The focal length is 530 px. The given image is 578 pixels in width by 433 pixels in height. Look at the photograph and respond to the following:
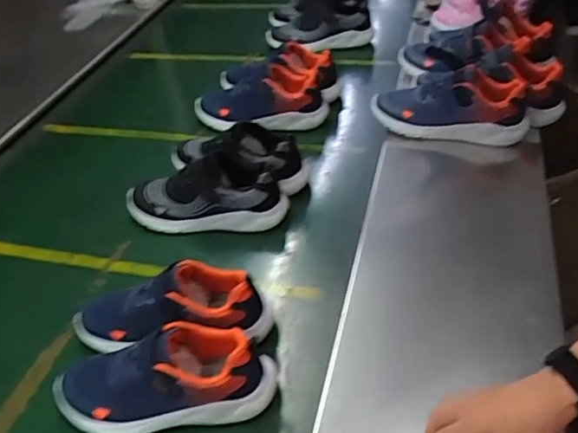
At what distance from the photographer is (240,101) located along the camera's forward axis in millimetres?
1115

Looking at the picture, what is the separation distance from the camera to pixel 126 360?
62.5 centimetres

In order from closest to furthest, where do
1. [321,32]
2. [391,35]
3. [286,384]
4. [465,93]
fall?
[286,384] → [465,93] → [321,32] → [391,35]

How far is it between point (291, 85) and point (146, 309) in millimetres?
600

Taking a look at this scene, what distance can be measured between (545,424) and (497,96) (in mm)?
630

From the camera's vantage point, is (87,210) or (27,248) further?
(87,210)

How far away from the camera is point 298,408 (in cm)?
66.7

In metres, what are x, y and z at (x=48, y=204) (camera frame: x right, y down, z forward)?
(-0.528, -0.026, 1.179)

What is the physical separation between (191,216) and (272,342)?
269 millimetres

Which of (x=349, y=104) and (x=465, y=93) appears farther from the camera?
(x=349, y=104)

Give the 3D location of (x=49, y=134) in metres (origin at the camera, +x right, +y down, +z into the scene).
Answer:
(-0.503, -0.172, 1.131)

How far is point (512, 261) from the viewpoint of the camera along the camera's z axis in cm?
83.7

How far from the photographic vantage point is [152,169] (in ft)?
3.734

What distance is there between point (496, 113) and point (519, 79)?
0.210 ft

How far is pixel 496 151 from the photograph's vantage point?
91.8 cm

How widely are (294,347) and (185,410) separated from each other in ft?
0.513

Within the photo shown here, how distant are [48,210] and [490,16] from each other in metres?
1.012

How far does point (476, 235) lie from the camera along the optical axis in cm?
86.2

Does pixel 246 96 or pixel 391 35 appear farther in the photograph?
pixel 391 35

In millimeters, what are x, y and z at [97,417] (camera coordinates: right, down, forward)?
(-223, 235, 624)

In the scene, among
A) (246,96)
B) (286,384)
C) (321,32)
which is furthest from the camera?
(321,32)

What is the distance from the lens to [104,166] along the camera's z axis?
1.151 meters

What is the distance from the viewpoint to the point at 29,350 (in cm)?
69.4
